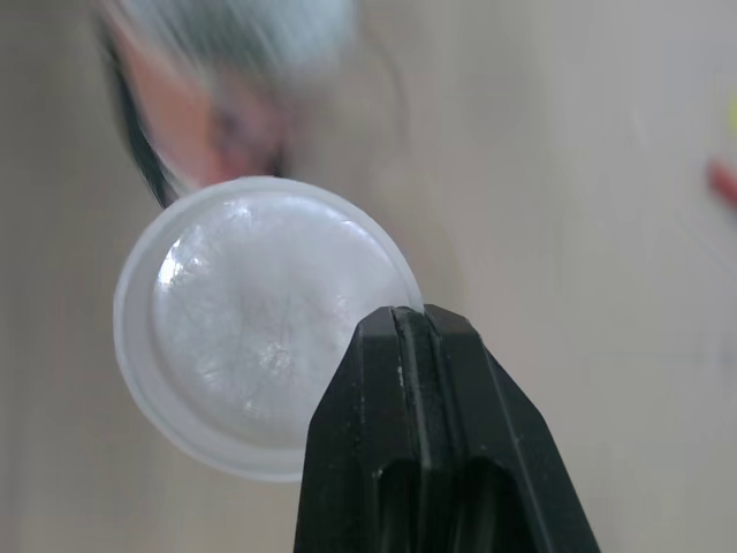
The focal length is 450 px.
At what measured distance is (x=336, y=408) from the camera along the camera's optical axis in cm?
6.6

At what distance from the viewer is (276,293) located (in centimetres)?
11.7

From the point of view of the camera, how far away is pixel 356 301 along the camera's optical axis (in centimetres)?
11.6

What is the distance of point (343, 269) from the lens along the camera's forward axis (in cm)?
11.6

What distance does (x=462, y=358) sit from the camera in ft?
0.228

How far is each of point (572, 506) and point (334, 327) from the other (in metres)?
0.073

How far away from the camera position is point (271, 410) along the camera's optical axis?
116mm

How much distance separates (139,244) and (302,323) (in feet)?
0.145

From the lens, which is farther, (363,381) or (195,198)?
(195,198)

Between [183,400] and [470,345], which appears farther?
[183,400]

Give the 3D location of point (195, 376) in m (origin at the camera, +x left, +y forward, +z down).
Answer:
(0.045, 0.114, 0.025)

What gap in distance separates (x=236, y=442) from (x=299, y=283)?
1.71 inches

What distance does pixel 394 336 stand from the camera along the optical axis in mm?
75

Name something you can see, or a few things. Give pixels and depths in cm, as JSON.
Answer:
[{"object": "round plastic lid", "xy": [236, 369], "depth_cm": 11.6}]

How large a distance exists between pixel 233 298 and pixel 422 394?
68mm

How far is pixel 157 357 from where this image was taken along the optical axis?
0.112 m

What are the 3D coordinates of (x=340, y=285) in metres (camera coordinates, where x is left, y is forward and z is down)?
(0.008, 0.116, 0.002)
